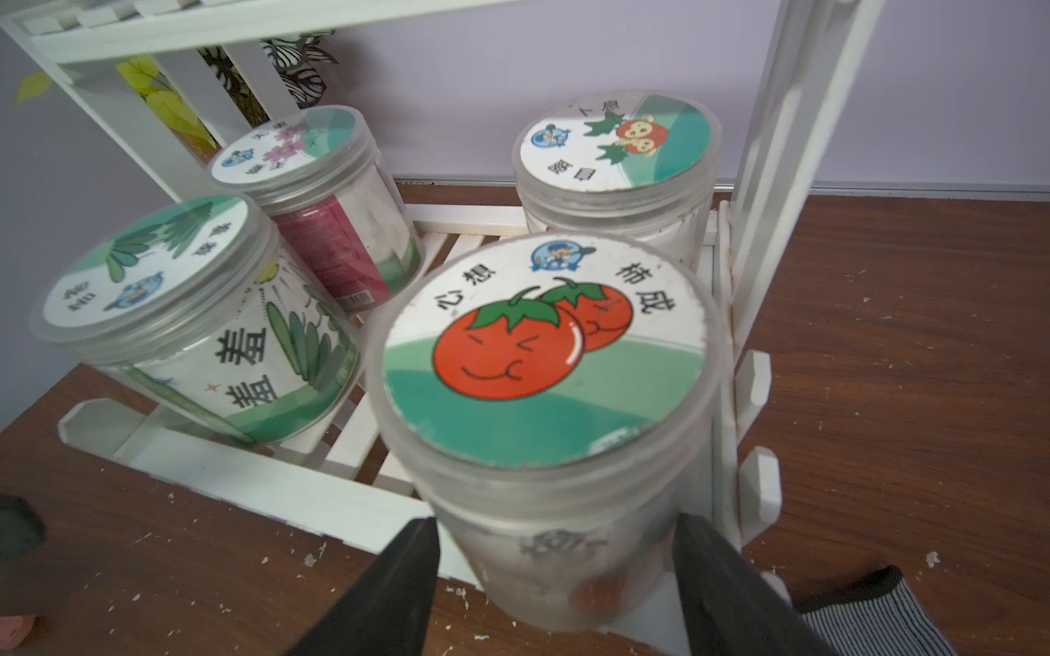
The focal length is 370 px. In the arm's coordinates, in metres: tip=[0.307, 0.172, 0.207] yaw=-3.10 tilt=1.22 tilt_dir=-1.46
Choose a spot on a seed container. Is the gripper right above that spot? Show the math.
Seed container: at (540, 351)
Going straight down, the gripper lands at: (608, 636)
Error right in the picture ~ 0.003 m
Error up in the picture ~ 0.024 m
Picture right, in the arm's axes = (cos(yaw), sin(yaw)) = (cos(-3.10), sin(-3.10)) = (-0.999, -0.042)
Picture up, in the arm's axes = (-sin(yaw), cos(yaw)) = (0.042, -0.999)
Move = error right * picture right + error up * picture up = 0.003 * (-0.999, -0.042) + 0.024 * (0.042, -0.999) = (-0.002, -0.024) m
Goal = tip + move = (0.307, 0.172) + (-0.002, -0.024) = (0.305, 0.148) m
Length of the move = sqrt((-0.002)**2 + (-0.024)**2) = 0.024 m
Lined up (within 0.02 m)? 0.024 >= 0.02, so no
